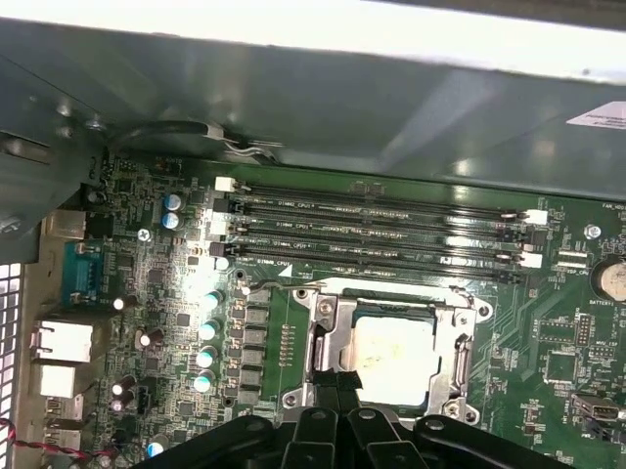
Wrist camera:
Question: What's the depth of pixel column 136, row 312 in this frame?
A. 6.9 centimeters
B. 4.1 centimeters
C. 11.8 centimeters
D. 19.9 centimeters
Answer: D

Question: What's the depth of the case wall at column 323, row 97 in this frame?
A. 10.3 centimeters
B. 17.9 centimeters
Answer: A

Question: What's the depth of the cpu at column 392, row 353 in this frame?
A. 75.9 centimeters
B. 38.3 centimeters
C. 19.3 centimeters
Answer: C

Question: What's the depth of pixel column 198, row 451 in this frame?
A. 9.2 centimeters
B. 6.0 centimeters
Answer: A

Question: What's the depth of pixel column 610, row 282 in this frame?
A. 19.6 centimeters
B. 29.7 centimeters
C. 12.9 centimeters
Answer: A

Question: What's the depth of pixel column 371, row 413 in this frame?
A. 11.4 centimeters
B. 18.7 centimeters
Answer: A

